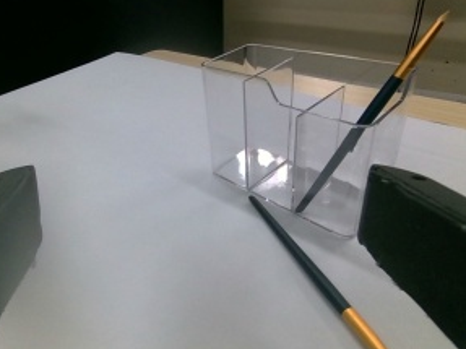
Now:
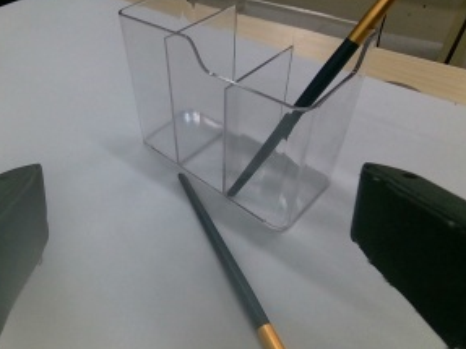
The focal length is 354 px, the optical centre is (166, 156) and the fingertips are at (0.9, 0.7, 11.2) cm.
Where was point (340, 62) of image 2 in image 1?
[389, 92]
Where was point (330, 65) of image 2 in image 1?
[381, 95]
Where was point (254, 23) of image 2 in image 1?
[300, 78]
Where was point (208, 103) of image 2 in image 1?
[279, 132]
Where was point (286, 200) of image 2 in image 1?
[352, 210]
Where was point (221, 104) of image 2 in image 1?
[292, 131]
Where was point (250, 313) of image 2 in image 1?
[332, 300]
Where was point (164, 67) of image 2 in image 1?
[241, 105]
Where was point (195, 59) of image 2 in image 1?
[271, 95]
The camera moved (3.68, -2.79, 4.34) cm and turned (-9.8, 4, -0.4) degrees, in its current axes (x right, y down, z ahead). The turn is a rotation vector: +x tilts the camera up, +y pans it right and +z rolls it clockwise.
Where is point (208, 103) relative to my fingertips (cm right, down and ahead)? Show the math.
Same point in image 1: (279, 132)
Lens distortion: small
Without the rotation = (279, 132) rotated by (9.8, -4, 0.4) degrees = (255, 72)
Disparity in x = 255 - 208 = 47 px
Pixels from centre = 255 - 166 = 89 px
Depth = (focal length * move right - pixels from centre * move ahead) / disparity = (354 * 3.68 - 89 * 4.34) / 47 = (1302.72 - 386.26) / 47 = 916.46 / 47 = 19.5 cm
Right of the camera = (x - centre x) * depth / focal length = (208 - 166) * 19.5 / 354 = 2.3 cm
Down from the camera = (y - centre y) * depth / focal length = (103 - 156) * 19.5 / 354 = -2.9 cm
Offset = (right, down, depth) - fingertips = (2.3, -2.9, 19.5) - (0.9, 0.7, 11.2) = (1.4, -3.6, 8.3) cm
Between the fingers? no
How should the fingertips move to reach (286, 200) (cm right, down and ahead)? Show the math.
Same point in image 1: (352, 210)
Lens distortion: small
Without the rotation = (352, 210) rotated by (9.8, -4, 0.4) degrees = (319, 149)
Disparity in y = 149 - 200 = -51 px
Pixels from centre = 149 - 156 = -7 px
Depth = (focal length * move down - pixels from centre * move ahead) / disparity = (354 * (-2.79) - (-7) * 4.34) / (-51) = (-987.66 - (-30.38)) / (-51) = -957.28 / (-51) = 18.8 cm
Right of the camera = (x - centre x) * depth / focal length = (286 - 166) * 18.8 / 354 = 6.4 cm
Down from the camera = (y - centre y) * depth / focal length = (200 - 156) * 18.8 / 354 = 2.3 cm
Offset = (right, down, depth) - fingertips = (6.4, 2.3, 18.8) - (0.9, 0.7, 11.2) = (5.5, 1.6, 7.6) cm
Between the fingers? no
